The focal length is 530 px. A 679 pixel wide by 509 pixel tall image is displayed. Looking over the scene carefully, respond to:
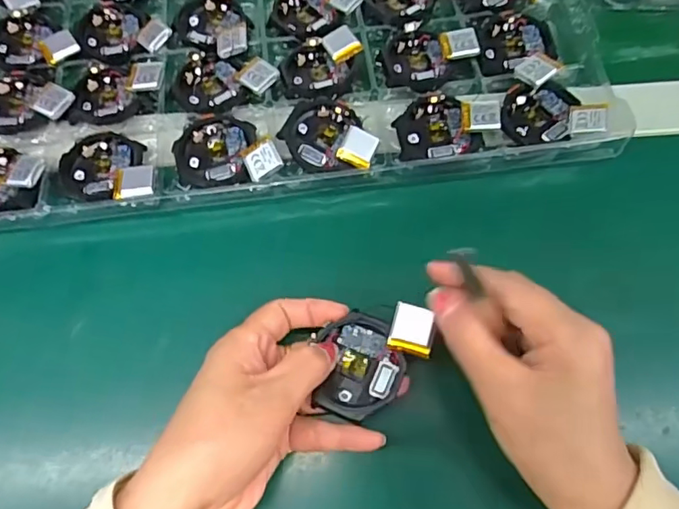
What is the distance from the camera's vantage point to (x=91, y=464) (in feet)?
0.946

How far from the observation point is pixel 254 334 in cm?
26.2

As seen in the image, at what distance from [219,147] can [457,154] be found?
0.497 feet

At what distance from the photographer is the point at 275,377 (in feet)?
0.789

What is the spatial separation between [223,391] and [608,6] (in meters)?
0.405

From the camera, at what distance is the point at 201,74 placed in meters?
0.365

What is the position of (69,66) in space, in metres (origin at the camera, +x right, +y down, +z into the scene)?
(-0.187, -0.131, 0.370)

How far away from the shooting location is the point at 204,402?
0.233 meters

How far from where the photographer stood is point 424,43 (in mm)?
371

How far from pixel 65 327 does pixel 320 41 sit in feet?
0.800

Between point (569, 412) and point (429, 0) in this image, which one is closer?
point (569, 412)

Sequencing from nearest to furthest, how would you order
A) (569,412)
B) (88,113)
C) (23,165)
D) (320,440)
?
(569,412) → (320,440) → (23,165) → (88,113)

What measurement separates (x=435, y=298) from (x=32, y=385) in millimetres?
230

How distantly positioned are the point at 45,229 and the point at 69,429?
0.398 ft

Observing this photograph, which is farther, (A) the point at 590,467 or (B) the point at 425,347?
(B) the point at 425,347

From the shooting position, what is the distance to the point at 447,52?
0.355m

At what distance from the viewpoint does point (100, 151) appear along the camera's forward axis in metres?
0.341

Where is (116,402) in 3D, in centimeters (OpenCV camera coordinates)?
(-12.6, 8.3, 30.0)

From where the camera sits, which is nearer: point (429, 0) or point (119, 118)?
point (119, 118)

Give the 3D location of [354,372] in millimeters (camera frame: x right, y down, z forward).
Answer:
(7, 61, 273)

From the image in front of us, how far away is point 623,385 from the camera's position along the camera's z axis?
29.7 cm

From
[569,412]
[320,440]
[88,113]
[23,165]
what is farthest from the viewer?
[88,113]

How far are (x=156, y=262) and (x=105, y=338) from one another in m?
0.052
